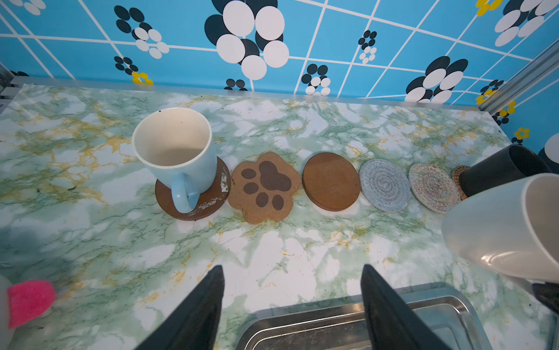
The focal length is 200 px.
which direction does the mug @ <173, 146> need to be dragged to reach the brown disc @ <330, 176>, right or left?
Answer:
right
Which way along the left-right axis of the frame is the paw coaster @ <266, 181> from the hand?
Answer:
left
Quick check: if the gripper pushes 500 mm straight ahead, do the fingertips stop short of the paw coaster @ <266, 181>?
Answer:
no
